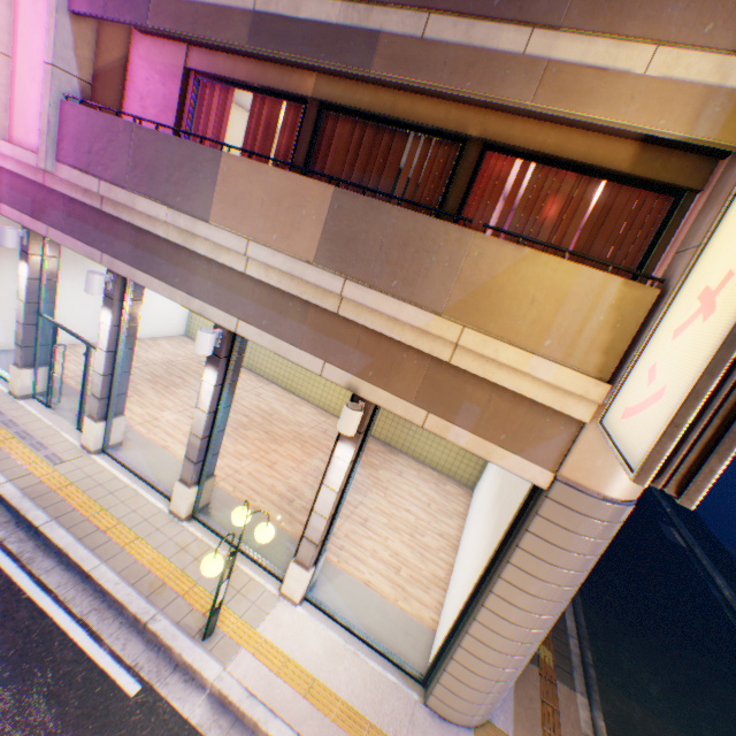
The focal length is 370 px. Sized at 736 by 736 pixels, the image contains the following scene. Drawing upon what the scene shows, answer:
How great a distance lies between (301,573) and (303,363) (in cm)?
377

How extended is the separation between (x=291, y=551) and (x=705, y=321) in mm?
7787

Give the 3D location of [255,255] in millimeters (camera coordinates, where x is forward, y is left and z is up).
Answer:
(5641, 1719, 1719)

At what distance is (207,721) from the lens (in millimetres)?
4988

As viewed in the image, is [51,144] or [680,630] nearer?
[51,144]

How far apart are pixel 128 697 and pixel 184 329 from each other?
46.6ft

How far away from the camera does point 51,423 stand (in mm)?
8836

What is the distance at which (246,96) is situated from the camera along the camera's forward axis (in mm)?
8984

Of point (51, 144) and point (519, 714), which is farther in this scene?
point (51, 144)

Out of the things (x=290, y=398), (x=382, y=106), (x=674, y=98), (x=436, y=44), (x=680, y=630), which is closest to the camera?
(x=674, y=98)

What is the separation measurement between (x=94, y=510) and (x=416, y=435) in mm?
9367

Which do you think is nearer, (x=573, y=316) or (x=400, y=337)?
(x=573, y=316)

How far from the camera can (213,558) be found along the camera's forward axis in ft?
15.8

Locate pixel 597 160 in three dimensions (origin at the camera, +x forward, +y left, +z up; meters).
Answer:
(4.94, -3.08, 2.79)

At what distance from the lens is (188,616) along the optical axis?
19.4 feet

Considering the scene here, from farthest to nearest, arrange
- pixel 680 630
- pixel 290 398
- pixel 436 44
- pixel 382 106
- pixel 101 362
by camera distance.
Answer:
pixel 290 398 → pixel 680 630 → pixel 101 362 → pixel 382 106 → pixel 436 44

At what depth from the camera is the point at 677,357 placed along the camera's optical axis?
108 inches

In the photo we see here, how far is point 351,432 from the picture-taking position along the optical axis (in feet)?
17.5

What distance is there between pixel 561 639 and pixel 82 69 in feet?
49.1

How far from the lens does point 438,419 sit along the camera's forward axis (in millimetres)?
5133

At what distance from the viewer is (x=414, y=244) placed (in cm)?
469

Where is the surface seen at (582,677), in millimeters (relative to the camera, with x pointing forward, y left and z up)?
(7340, -4278, -6182)

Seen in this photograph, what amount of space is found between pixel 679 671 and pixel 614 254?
33.0ft
